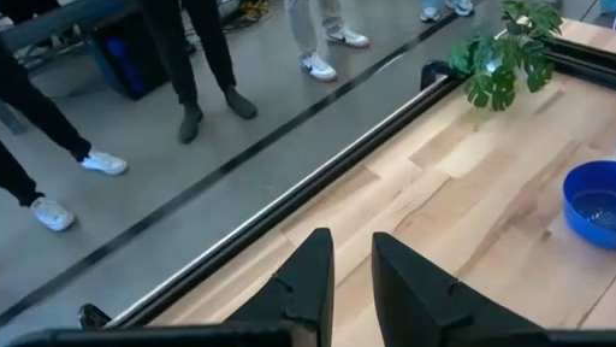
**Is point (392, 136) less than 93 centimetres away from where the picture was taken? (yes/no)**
Yes.

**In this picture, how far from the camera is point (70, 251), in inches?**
72.4

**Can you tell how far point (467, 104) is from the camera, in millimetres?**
680

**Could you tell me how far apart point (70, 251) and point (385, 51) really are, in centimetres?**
209.9

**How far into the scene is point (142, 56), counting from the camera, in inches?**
100.8

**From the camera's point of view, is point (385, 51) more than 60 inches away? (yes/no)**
Yes.

